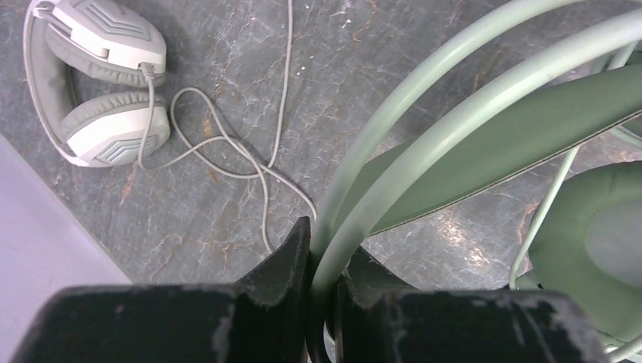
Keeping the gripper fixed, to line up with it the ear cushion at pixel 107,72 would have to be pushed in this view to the right.
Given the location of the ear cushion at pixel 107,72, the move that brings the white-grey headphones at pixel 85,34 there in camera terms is 1 cm to the right, 3 cm down and 1 cm forward.
